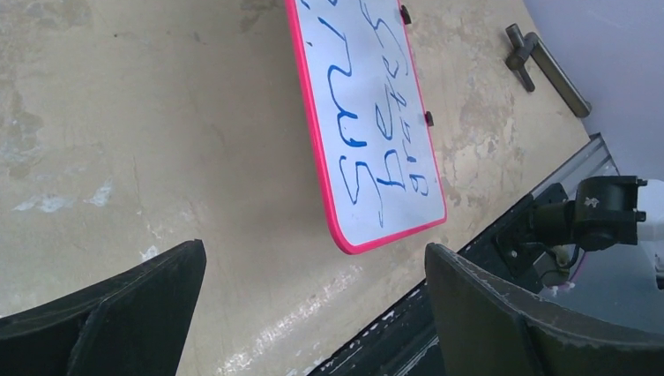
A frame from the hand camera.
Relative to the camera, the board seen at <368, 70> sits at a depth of 0.34 meters.
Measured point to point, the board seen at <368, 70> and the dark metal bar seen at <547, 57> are 0.51 meters apart.
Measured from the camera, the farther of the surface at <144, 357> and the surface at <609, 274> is the surface at <609, 274>.
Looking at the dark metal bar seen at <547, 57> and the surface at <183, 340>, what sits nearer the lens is the surface at <183, 340>.
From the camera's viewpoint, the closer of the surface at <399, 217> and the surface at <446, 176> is the surface at <399, 217>.
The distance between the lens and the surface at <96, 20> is 0.36 meters.
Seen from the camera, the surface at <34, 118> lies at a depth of 0.32 meters.
